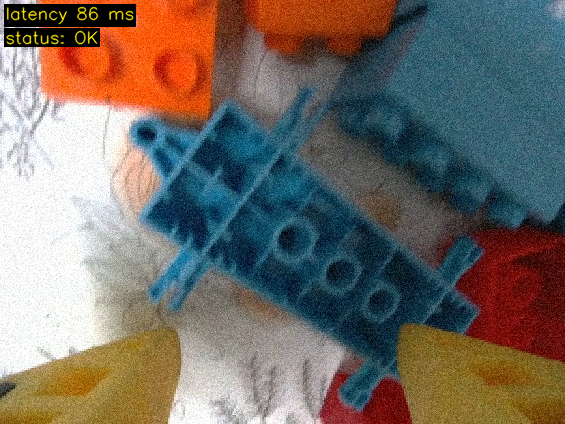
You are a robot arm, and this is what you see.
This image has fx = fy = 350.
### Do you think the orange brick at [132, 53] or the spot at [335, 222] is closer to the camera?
the orange brick at [132, 53]

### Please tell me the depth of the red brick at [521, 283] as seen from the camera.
approx. 108 millimetres

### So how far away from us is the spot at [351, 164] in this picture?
approx. 107 millimetres

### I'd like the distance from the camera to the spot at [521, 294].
approx. 108 millimetres

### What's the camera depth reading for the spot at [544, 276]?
approx. 110 millimetres

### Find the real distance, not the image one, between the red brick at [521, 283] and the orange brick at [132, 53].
approx. 125 millimetres

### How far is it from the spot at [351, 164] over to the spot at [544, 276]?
approx. 72 millimetres

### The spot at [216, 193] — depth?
approx. 79 millimetres

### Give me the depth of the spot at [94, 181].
approx. 88 millimetres

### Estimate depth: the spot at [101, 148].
approx. 86 millimetres

